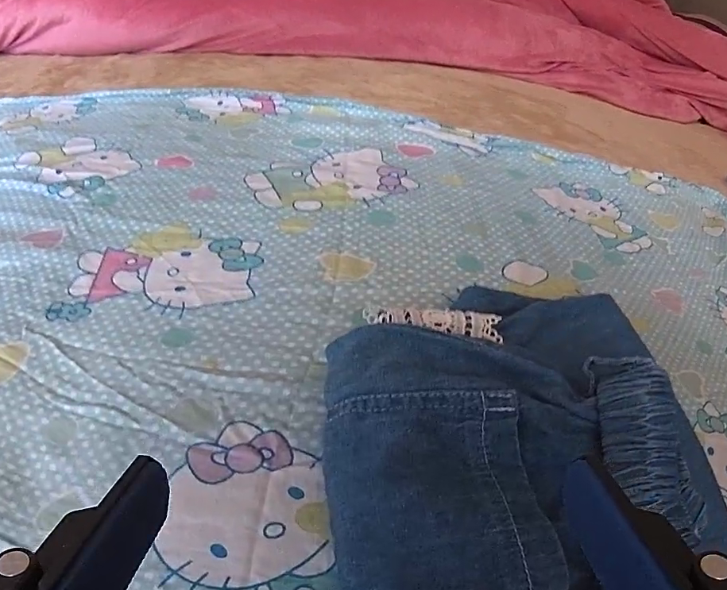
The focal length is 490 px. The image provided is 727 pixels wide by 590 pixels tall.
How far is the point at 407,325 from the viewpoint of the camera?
0.708 feet

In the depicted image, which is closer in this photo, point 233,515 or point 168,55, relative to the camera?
point 233,515

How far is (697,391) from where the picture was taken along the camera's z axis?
0.861ft

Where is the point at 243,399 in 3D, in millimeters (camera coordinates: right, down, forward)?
(-58, 50, 226)

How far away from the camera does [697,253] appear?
39.8cm

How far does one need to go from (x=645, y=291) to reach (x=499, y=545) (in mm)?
284

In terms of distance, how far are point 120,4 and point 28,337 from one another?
0.627m

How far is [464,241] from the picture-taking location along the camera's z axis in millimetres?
345

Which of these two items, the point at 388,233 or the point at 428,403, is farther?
the point at 388,233

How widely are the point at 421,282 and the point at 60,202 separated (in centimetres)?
28.1

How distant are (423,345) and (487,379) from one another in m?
0.033

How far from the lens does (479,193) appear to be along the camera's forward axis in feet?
1.321

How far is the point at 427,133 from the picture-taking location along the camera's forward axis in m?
0.474

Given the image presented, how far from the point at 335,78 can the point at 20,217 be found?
41.9 centimetres

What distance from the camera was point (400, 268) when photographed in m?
0.316

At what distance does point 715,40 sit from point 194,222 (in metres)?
1.198

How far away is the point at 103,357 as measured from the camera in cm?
23.1

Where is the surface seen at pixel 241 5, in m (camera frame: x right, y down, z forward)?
(-0.182, -0.438, 0.629)

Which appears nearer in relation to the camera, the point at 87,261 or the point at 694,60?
the point at 87,261

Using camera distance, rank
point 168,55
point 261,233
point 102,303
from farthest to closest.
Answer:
1. point 168,55
2. point 261,233
3. point 102,303

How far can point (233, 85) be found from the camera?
1.748ft

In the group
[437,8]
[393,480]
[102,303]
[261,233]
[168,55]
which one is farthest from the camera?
[437,8]

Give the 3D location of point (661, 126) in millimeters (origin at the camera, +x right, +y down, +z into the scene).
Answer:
(555, -325, 757)
